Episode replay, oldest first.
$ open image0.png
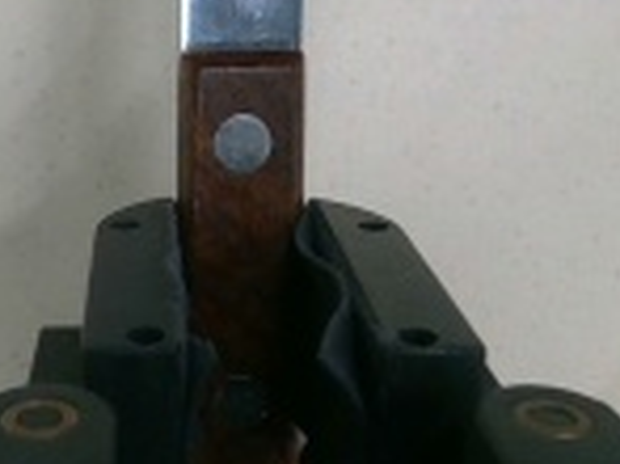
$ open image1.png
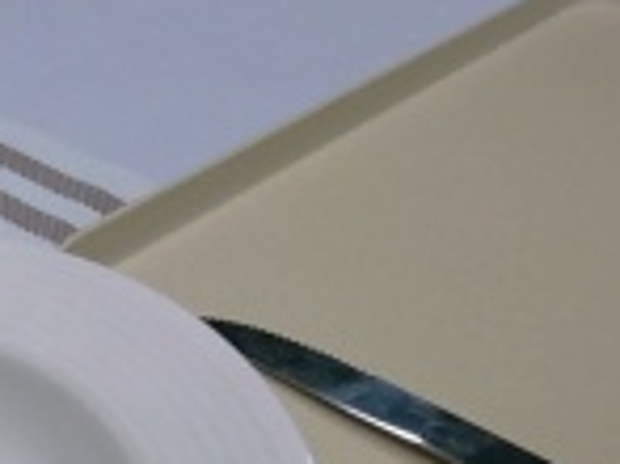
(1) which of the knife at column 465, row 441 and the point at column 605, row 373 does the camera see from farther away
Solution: The point at column 605, row 373.
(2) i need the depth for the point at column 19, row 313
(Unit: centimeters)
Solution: 20.4 cm.
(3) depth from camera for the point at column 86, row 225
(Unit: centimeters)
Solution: 29.9 cm.
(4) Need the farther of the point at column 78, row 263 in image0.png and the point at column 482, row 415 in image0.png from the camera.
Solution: The point at column 78, row 263 in image0.png.
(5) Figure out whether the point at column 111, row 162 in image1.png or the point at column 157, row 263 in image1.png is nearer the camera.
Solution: The point at column 157, row 263 in image1.png.
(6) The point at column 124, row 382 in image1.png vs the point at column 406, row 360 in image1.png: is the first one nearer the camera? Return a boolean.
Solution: True
